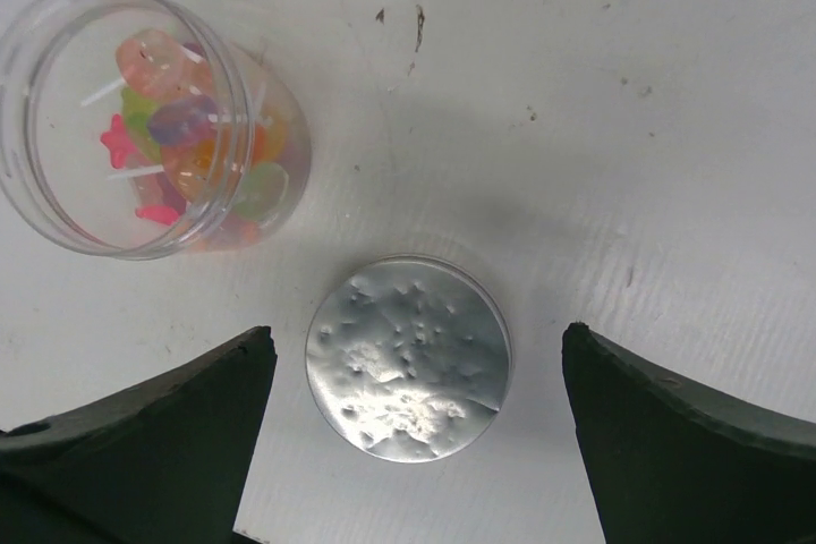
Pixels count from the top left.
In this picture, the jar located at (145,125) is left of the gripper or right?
left

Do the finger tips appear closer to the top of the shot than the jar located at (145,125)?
no

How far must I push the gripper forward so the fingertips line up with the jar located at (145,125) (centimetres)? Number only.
7.2

